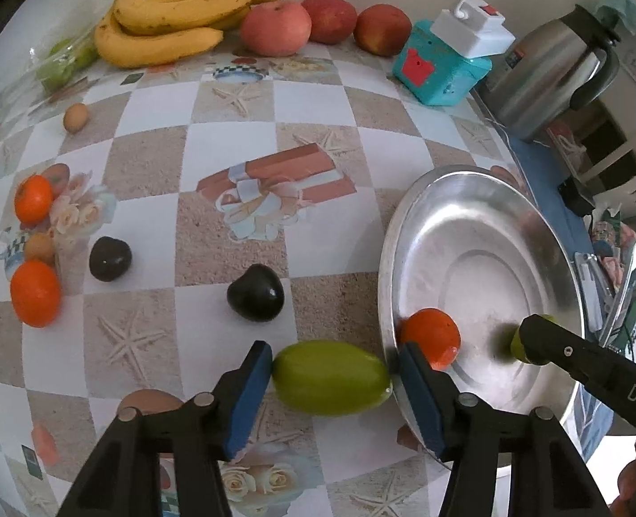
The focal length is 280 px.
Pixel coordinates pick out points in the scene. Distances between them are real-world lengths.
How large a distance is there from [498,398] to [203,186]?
0.858 ft

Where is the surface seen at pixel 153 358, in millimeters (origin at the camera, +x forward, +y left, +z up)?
(122, 90, -53)

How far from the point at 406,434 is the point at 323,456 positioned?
2.09 inches

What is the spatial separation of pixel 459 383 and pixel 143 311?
0.670 ft

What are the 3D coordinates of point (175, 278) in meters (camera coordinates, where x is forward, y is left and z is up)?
(0.140, 0.081, -0.011)

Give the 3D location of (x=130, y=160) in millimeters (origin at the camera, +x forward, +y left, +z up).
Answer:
(156, 137, 73)

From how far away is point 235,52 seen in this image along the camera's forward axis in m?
0.223

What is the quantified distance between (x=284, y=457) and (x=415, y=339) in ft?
0.318

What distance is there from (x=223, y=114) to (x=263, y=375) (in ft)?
0.613

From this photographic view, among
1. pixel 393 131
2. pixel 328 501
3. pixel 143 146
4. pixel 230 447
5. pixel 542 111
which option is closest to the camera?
pixel 230 447

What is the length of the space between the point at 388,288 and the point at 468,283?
0.095m

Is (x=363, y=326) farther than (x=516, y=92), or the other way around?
(x=516, y=92)

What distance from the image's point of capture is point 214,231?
15.5 cm

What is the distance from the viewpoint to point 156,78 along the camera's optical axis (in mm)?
187

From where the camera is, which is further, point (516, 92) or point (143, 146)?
point (516, 92)

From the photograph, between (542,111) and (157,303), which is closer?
(157,303)

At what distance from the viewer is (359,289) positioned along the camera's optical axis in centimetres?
16.3

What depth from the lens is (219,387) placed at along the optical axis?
8.2 centimetres

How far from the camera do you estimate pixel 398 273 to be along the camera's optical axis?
0.166m

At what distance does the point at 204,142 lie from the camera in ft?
0.567

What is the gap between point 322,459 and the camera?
0.123 meters

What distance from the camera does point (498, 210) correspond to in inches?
8.15

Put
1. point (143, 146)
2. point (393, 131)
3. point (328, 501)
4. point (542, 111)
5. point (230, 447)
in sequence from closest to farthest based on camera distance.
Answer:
point (230, 447) < point (328, 501) < point (143, 146) < point (393, 131) < point (542, 111)
